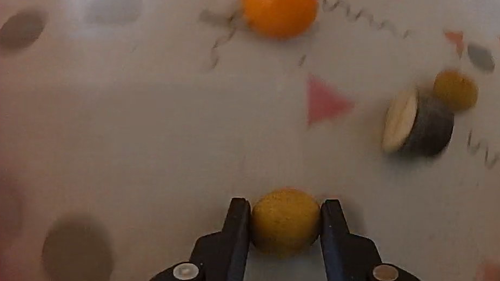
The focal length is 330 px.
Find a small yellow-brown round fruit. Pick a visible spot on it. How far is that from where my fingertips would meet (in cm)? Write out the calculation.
Where the fingertips would meet: at (282, 208), depth ≈ 13.1 cm
Small yellow-brown round fruit: at (286, 228), depth ≈ 10.2 cm
Forward = object depth − fingertip depth = 10.2 − 13.1 = -2.9 cm
Right of the fingertips ≈ 0.1 cm
Down from the fingertips ≈ -0.1 cm
Straight-line distance = √(forward² + right² + down²) = √((-2.9)² + 0.1² + (-0.1)²) = 2.9 cm
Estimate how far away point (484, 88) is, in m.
0.20
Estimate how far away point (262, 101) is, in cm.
15.1
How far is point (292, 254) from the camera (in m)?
0.11
